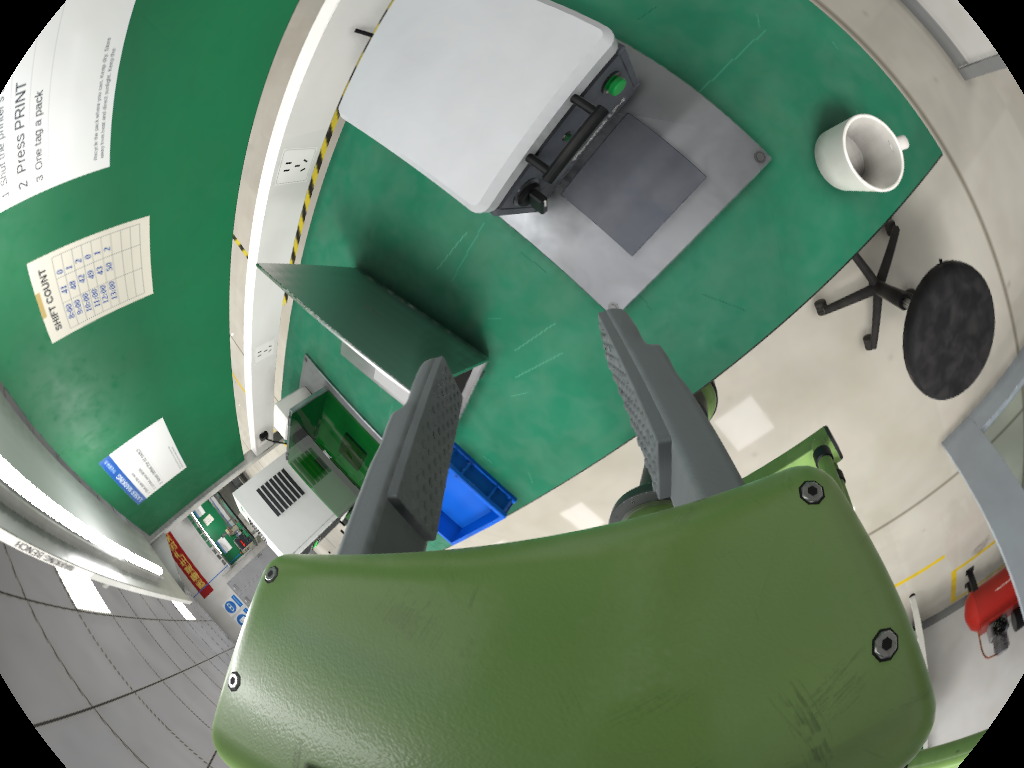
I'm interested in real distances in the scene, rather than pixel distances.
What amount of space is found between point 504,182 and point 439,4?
0.727 ft

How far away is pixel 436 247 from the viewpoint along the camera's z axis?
0.53 meters

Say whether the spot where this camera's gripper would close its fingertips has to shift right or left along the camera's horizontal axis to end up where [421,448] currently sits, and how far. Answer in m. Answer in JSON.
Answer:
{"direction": "left", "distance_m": 0.032}

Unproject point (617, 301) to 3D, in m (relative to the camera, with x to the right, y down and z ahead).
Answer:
(0.137, -0.108, 0.440)

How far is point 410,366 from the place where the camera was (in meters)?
0.41

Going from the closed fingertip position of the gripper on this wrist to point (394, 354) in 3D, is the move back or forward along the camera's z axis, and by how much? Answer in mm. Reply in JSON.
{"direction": "forward", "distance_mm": 266}

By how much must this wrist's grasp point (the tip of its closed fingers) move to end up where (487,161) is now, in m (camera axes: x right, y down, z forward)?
(-0.028, -0.185, 0.130)

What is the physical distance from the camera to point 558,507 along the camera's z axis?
73.58 inches

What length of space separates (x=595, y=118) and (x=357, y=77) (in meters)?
0.28

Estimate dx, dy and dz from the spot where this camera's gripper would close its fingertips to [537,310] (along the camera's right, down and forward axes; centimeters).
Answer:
(3.2, -9.2, 36.3)

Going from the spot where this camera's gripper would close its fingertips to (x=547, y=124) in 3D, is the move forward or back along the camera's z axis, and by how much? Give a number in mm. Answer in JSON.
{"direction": "forward", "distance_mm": 100}

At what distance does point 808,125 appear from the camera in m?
0.23

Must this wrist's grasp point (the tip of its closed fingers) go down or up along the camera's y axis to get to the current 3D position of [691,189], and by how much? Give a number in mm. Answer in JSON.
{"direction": "up", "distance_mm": 209}

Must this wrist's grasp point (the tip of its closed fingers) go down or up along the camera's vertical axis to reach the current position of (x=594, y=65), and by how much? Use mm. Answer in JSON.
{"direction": "up", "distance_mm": 246}

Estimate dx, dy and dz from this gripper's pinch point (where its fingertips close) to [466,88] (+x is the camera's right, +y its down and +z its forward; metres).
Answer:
(-0.047, -0.257, 0.099)

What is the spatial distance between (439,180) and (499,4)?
0.19 m

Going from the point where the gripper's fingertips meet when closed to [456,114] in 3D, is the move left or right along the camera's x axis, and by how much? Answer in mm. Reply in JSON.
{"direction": "left", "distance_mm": 57}

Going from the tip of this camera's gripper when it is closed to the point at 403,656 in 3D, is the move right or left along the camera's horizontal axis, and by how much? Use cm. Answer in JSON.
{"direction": "left", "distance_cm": 2.0}

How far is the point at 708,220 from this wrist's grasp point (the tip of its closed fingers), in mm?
346

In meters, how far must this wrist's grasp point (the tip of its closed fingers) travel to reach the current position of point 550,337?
0.38
